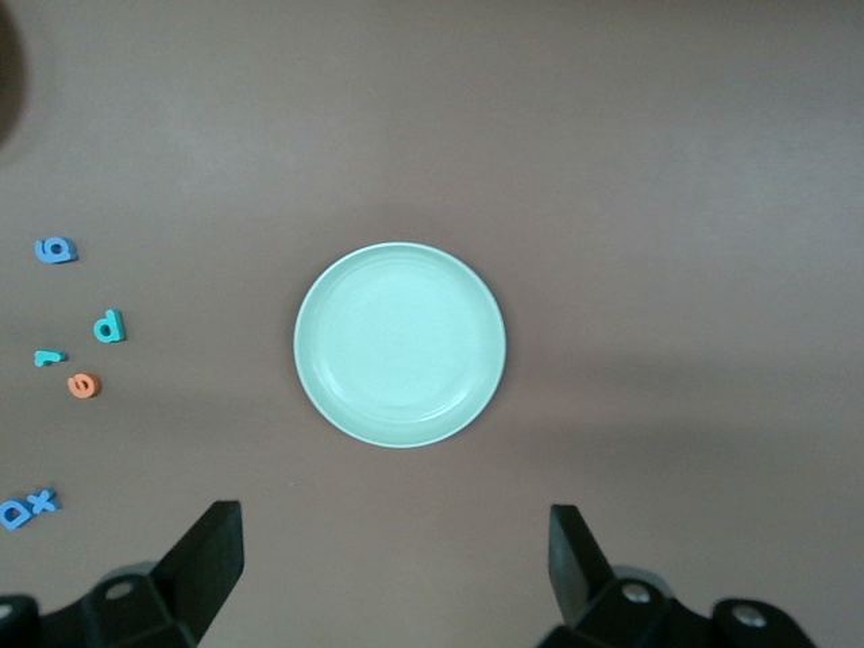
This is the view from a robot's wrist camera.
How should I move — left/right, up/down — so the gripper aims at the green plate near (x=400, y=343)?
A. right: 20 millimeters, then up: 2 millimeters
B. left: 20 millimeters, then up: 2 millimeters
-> B
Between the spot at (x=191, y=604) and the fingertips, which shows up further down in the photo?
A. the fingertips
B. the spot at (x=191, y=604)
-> B
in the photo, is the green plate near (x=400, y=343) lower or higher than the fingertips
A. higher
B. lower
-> A
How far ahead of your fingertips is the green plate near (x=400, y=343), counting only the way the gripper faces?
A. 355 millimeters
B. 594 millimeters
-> A
